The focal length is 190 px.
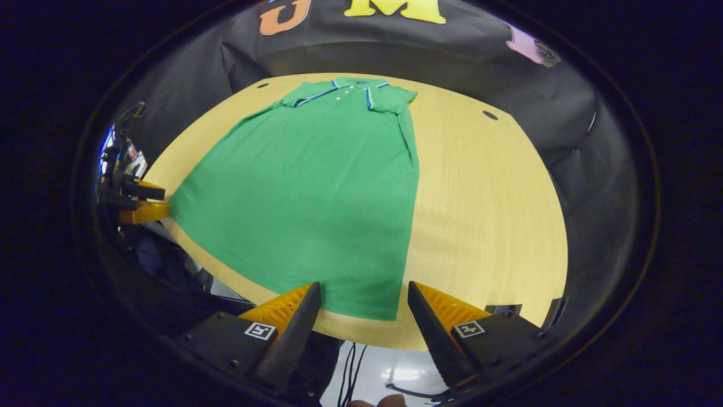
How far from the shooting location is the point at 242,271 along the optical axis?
15.6 centimetres

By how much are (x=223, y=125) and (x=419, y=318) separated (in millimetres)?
568

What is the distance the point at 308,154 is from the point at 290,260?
16.8 cm

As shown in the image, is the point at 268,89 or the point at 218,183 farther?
the point at 268,89

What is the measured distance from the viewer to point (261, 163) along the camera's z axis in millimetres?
236

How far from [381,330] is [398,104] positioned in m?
0.447

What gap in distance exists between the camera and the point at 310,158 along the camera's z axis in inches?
9.47

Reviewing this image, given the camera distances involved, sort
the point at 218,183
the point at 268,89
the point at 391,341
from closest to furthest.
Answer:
the point at 391,341 < the point at 218,183 < the point at 268,89

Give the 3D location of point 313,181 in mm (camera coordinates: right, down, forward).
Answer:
(-62, -38, 218)

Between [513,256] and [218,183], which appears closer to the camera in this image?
[513,256]

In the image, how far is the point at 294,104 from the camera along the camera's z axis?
1.069ft

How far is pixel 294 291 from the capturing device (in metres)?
0.122

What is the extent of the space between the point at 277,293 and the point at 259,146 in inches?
10.24

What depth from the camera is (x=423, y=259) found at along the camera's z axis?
0.171 meters

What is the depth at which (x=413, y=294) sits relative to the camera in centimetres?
12.7

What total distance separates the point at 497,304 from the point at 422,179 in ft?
0.683

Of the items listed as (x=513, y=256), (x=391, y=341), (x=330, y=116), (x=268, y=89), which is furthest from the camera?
(x=268, y=89)

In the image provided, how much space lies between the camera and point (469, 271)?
0.163m

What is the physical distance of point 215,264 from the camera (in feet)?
0.508

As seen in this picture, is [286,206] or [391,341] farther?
[286,206]

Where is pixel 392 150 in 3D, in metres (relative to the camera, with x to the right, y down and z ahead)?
(0.044, -0.099, 0.255)

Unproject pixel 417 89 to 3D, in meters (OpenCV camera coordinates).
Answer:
(0.169, -0.420, 0.427)

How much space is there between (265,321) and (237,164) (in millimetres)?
270
